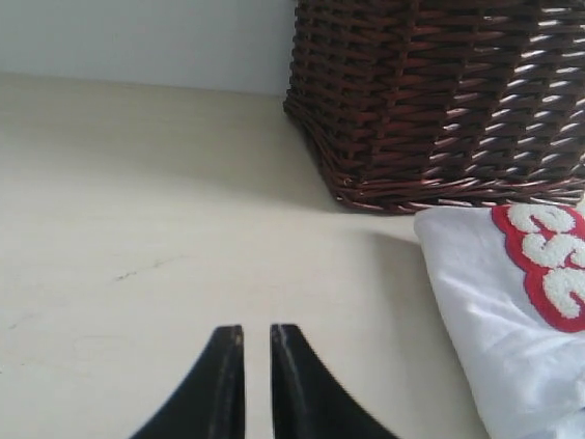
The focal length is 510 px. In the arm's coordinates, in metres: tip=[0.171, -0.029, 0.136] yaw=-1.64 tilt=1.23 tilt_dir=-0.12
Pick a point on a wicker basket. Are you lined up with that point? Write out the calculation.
Wicker basket: pixel (429, 103)
Where the gripper would land if it went straight down: below the picture
Error right in the picture ≈ 0.153 m
Error up in the picture ≈ 0.308 m
Picture right, in the arm's axes = (cos(yaw), sin(yaw)) = (cos(-1.64), sin(-1.64)) = (-0.069, -0.998)
Picture up, in the arm's axes = (-sin(yaw), cos(yaw)) = (0.998, -0.069)
Move = error right * picture right + error up * picture up = 0.153 * (-0.069, -0.998) + 0.308 * (0.998, -0.069) = (0.297, -0.174) m
Goal = tip + move = (0.171, -0.029) + (0.297, -0.174) = (0.468, -0.203) m
Length of the move = sqrt(0.297^2 + (-0.174)^2) = 0.344 m
Lined up (within 0.02 m)? 0.344 >= 0.02, so no
